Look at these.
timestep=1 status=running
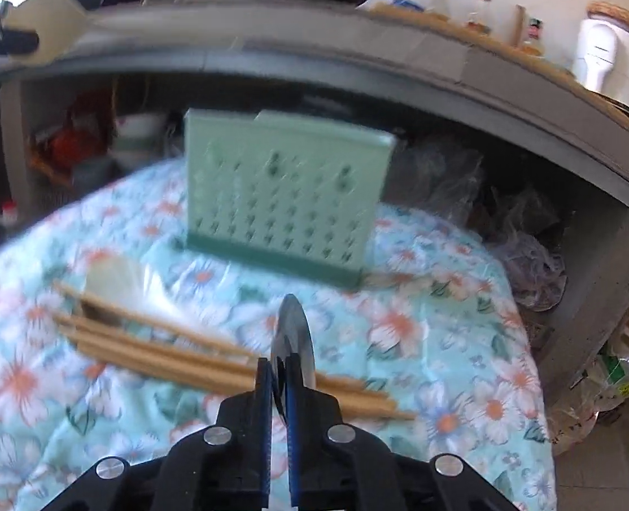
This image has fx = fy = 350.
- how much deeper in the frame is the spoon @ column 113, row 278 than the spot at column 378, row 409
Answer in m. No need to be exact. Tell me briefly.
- Something like 0.06 m.
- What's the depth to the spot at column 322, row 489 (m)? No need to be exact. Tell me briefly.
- Roughly 0.06 m from the viewpoint.
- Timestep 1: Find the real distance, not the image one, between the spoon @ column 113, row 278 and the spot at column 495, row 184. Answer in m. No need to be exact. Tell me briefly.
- About 0.81 m, straight-line.
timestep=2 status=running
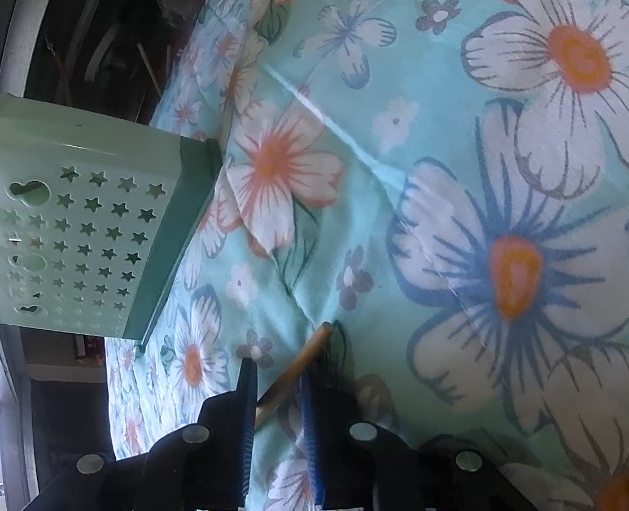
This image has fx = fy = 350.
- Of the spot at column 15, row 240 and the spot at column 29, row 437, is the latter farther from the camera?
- yes
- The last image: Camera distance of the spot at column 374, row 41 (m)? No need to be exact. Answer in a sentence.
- It's about 0.11 m away.
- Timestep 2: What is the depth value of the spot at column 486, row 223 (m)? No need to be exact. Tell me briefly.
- 0.07 m or so.
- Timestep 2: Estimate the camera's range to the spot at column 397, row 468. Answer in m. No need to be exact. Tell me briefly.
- Looks like 0.06 m.
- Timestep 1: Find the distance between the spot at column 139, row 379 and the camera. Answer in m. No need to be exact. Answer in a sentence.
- The depth is 0.19 m.
